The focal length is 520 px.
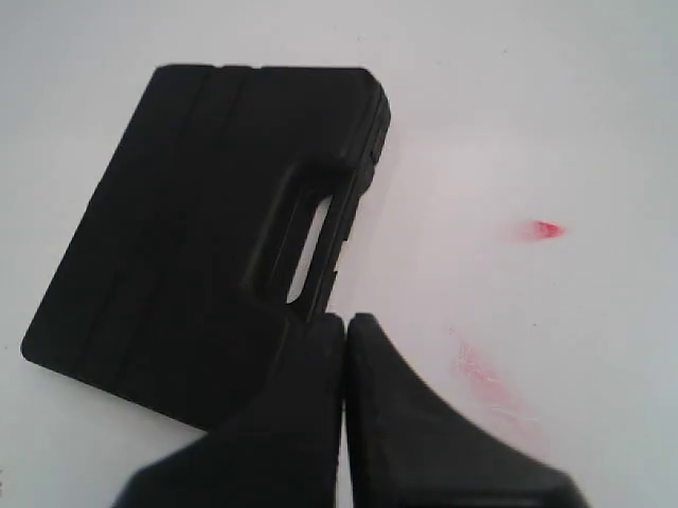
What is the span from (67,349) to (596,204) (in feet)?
1.24

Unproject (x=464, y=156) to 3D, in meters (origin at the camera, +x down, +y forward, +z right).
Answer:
(-0.057, 0.389, 0.094)

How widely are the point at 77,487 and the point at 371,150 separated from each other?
335mm

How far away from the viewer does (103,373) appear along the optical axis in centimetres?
36.0

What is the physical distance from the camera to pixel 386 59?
448mm

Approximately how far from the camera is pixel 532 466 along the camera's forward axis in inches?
2.34

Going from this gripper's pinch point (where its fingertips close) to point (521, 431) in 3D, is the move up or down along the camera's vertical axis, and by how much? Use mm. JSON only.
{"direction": "down", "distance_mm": 83}

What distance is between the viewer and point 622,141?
1.157 ft

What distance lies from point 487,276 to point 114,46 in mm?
482

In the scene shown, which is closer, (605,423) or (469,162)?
(605,423)

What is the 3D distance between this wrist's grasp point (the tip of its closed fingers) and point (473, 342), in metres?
0.24

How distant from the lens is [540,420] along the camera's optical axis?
309mm

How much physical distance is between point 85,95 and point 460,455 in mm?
609

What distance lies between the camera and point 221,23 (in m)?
0.54

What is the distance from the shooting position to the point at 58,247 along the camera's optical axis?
496 millimetres

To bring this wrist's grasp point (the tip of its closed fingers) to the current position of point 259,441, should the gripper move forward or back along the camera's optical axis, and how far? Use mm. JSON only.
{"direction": "back", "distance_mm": 55}

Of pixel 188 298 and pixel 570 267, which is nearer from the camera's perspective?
pixel 570 267

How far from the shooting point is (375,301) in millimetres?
370

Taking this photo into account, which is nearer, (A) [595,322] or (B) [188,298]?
(A) [595,322]

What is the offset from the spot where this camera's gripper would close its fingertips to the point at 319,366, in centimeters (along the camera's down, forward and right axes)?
(-1.1, -3.0, -0.5)

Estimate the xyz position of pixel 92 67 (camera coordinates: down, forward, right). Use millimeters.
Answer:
(-184, 584, -271)

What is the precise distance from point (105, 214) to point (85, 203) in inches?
4.35

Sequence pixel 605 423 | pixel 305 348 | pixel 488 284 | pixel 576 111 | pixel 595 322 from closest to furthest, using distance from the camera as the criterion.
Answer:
pixel 305 348, pixel 605 423, pixel 595 322, pixel 488 284, pixel 576 111

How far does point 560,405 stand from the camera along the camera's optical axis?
12.12 inches

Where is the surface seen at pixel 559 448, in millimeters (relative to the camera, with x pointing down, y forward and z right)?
(123, 300, 127)

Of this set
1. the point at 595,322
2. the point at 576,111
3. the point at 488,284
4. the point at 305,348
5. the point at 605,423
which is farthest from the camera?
the point at 576,111

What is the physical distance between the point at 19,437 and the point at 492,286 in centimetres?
39.4
